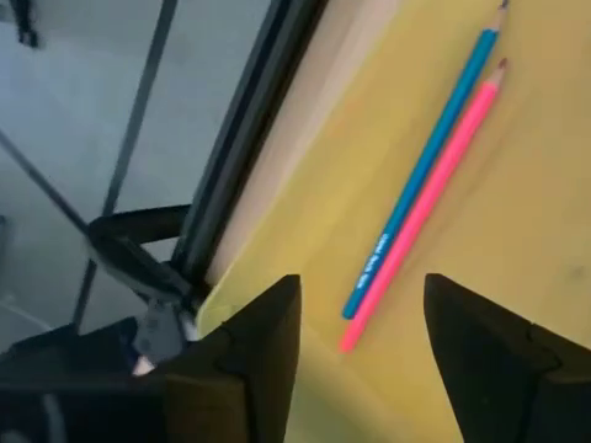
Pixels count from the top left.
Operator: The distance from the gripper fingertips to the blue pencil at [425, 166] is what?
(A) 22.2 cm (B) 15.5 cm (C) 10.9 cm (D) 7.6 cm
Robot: (C) 10.9 cm
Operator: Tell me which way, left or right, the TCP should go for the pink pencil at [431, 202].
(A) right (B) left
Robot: (A) right
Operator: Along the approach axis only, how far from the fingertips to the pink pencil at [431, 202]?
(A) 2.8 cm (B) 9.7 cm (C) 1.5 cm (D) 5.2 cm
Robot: (B) 9.7 cm
